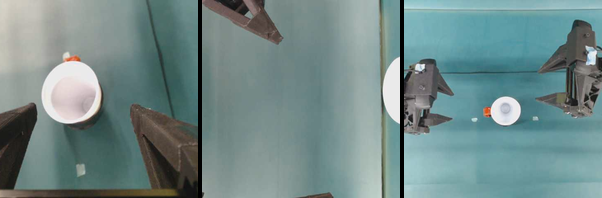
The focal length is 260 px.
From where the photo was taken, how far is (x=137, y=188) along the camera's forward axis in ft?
1.21

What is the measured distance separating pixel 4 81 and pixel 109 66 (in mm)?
175

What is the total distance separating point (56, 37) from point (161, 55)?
0.595 feet

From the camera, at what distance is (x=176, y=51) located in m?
0.44

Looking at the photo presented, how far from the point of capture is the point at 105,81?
1.389 ft

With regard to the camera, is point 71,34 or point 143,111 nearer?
point 143,111

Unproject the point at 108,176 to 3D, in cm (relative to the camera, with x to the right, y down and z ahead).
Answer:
(1.4, 11.4, 37.5)

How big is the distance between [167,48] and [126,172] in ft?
0.71

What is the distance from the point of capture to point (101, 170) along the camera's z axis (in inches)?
14.89

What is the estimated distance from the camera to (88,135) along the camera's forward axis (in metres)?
0.40

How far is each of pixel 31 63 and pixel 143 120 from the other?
1.191 ft

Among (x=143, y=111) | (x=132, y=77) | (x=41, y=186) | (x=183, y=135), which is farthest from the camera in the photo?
(x=132, y=77)

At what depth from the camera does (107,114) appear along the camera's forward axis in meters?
0.41

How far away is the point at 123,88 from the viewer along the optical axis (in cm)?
41.9

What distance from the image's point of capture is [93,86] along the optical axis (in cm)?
36.5

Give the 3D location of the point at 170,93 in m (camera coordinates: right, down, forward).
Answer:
(0.114, -0.009, 0.416)

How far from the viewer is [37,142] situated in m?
0.39

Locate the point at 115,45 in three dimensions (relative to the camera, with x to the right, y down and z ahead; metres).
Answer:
(0.028, -0.091, 0.444)

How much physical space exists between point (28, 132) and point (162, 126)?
0.06 m

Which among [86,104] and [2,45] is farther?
[2,45]

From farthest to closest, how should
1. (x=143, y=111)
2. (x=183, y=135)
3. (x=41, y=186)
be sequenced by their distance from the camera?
(x=41, y=186)
(x=143, y=111)
(x=183, y=135)

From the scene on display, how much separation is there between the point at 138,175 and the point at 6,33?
0.33 meters
